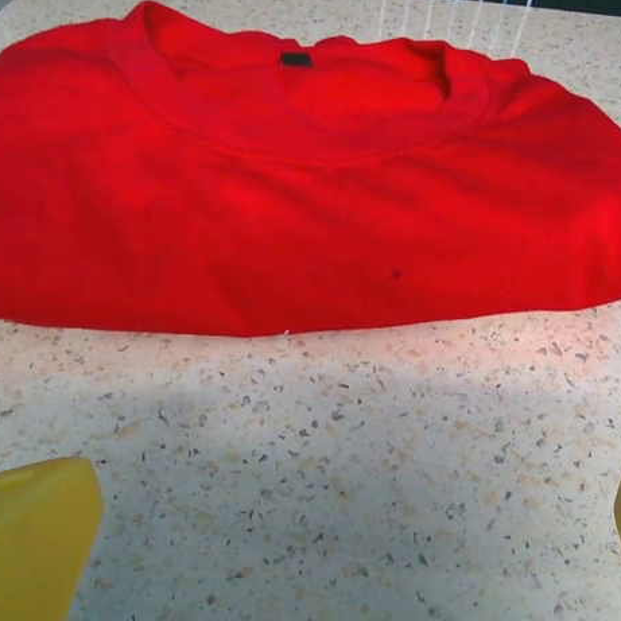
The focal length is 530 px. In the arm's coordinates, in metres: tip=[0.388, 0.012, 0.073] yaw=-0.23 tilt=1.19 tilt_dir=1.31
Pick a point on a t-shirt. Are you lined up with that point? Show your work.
T-shirt: pixel (282, 190)
Spot straight below the gripper: (334, 577)
Gap right in the picture ~ -0.025 m
Gap up in the picture ~ 0.115 m
Picture right, in the arm's axes = (cos(yaw), sin(yaw)) = (cos(-0.23), sin(-0.23)) = (0.974, -0.228)
Picture up, in the arm's axes = (-sin(yaw), cos(yaw)) = (0.228, 0.974)
Move = gap right * picture right + gap up * picture up = -0.025 * (0.974, -0.228) + 0.115 * (0.228, 0.974) = (0.002, 0.118) m
New position = tip + move = (0.388, 0.012) + (0.002, 0.118) = (0.390, 0.130) m
Length of the move = sqrt(0.002**2 + 0.118**2) = 0.118 m
Lined up (within 0.02 m)? 0.118 >= 0.02, so no
